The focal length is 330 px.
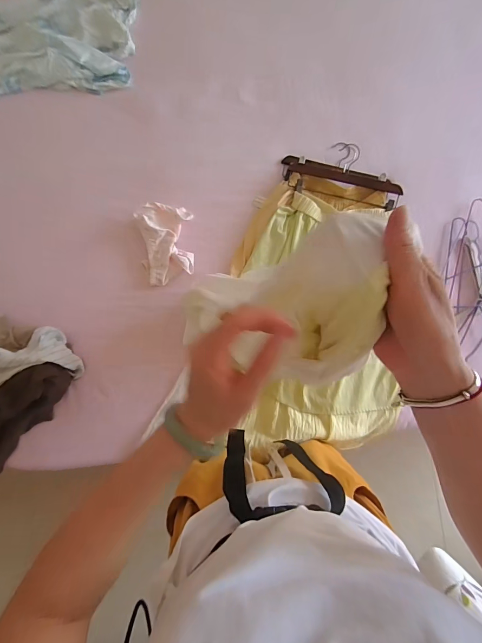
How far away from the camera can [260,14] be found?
0.914 m

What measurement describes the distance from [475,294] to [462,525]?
790 millimetres

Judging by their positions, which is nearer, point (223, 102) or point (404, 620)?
point (404, 620)

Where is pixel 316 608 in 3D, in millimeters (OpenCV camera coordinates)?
(52, 196, 225)

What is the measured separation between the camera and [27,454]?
2.831 ft

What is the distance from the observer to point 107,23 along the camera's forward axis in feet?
3.069

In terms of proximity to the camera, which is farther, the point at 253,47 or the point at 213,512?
the point at 253,47

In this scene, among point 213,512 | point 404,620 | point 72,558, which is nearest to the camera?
point 404,620

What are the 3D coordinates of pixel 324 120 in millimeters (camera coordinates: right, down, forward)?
(237, -571, 934)

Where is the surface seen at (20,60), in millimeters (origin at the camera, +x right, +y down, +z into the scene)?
(-611, -724, 914)

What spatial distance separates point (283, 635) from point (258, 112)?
3.514ft

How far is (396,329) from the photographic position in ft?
0.826

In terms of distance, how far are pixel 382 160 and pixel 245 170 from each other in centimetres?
39.8

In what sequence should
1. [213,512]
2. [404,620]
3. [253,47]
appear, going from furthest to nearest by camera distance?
[253,47] → [213,512] → [404,620]

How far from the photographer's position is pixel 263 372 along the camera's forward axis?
265 millimetres

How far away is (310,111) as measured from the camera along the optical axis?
3.060 ft

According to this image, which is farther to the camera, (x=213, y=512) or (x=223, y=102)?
(x=223, y=102)

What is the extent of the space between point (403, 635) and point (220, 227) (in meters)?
0.854

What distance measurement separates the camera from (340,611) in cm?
22.2

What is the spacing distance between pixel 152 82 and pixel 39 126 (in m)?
0.343

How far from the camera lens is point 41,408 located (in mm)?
820

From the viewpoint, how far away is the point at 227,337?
0.807 feet

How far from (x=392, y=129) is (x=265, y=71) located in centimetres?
39.9
